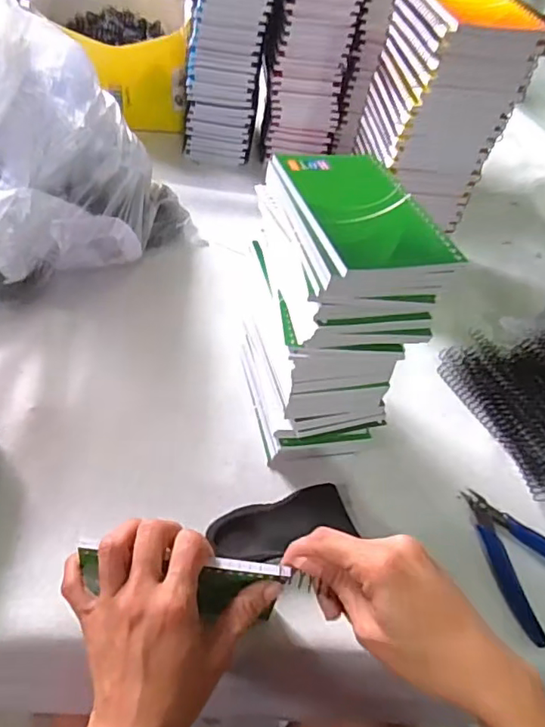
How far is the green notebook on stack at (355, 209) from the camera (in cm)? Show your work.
Endpoints: (273, 158), (464, 260)
Real size ≈ 13.9 cm
Size in pixels = sqrt((464 - 273)^2 + (260 - 158)^2) = 217 px
Focal length ≈ 550 px
Depth = focal length * real size / size in pixels = 550 * 13.9 / 217 = 35.2 cm
